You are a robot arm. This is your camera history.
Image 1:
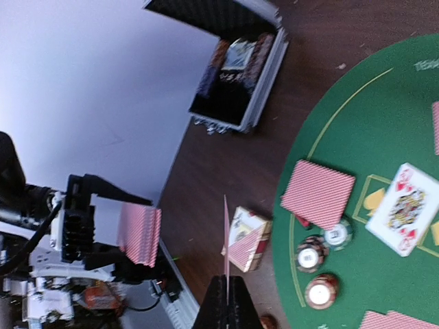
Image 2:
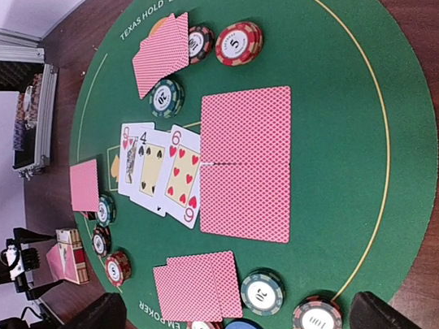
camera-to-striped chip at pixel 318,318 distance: 180 mm
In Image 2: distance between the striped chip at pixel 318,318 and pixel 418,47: 217 mm
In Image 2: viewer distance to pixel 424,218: 148 mm
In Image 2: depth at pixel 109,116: 352 mm
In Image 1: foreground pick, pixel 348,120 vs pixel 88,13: pixel 348,120
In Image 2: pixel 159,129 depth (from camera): 291 mm
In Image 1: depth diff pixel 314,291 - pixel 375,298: 48 mm
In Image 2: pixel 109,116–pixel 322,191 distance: 289 mm
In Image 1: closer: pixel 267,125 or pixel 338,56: pixel 338,56
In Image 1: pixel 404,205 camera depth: 203 mm
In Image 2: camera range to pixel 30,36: 618 mm
